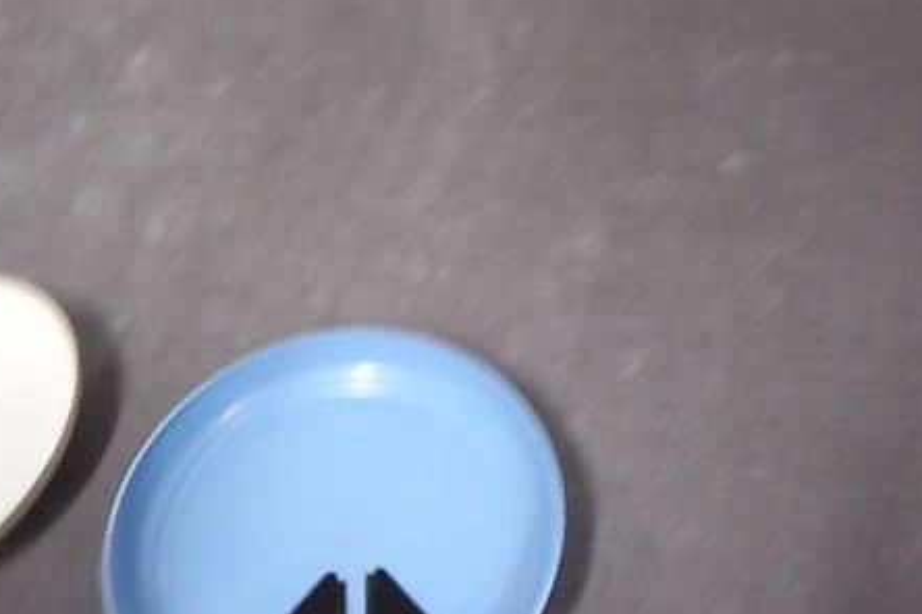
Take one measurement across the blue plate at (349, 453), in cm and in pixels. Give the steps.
Physical size: about 19.5 cm
Opposite edges: (119, 493), (553, 578)
Apparent size = sqrt((553 - 119)^2 + (578 - 493)^2) = 442 px
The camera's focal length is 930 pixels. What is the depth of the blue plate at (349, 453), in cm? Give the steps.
Distance = focal length * physical size / apparent size = 930 * 19.5 / 442 = 41.0 cm
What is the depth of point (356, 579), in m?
0.398
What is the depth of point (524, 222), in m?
0.499
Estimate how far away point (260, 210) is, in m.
0.549
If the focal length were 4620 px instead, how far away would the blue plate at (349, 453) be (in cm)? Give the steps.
Distance = focal length * physical size / apparent size = 4620 * 19.5 / 442 = 203.8 cm
